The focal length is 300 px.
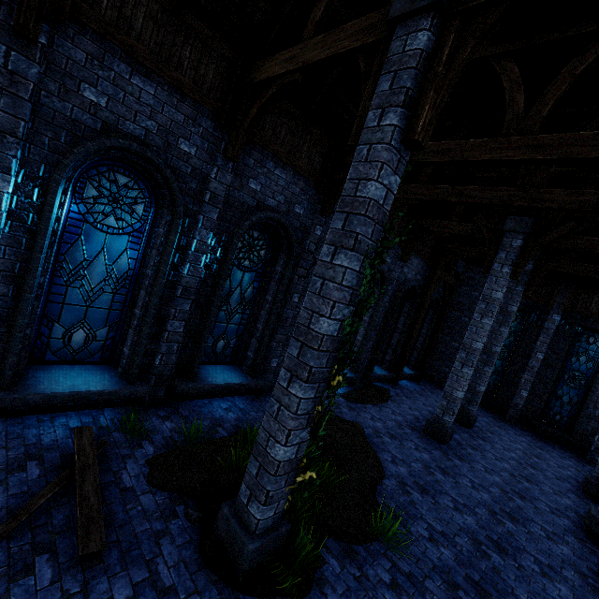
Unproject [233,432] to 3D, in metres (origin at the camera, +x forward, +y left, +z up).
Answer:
(6.34, 1.40, -2.82)

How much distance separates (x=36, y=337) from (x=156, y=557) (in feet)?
13.0

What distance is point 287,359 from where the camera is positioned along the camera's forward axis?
143 inches

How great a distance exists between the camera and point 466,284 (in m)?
16.8

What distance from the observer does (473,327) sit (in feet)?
30.5

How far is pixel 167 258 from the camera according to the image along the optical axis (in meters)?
5.45

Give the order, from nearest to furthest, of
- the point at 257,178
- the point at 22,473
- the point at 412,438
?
1. the point at 22,473
2. the point at 257,178
3. the point at 412,438

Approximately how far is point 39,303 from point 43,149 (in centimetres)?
222

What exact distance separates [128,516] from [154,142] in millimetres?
5546

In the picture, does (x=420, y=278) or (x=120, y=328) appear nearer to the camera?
(x=120, y=328)

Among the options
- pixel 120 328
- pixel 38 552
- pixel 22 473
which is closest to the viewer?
pixel 38 552

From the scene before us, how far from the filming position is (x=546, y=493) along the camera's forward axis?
8.37m

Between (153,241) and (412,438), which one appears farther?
(412,438)

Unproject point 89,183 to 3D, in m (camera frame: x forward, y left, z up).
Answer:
(4.91, 3.45, 1.90)

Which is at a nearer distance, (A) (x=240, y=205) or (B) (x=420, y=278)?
(A) (x=240, y=205)

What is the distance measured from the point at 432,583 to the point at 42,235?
748 cm

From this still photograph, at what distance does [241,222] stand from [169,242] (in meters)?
1.64

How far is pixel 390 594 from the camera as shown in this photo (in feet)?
13.1

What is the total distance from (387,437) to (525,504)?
350 centimetres

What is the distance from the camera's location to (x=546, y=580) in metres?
5.14

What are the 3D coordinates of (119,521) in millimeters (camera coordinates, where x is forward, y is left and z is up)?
(3742, 2251, -2777)

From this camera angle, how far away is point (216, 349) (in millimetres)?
7594

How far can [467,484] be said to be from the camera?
745cm
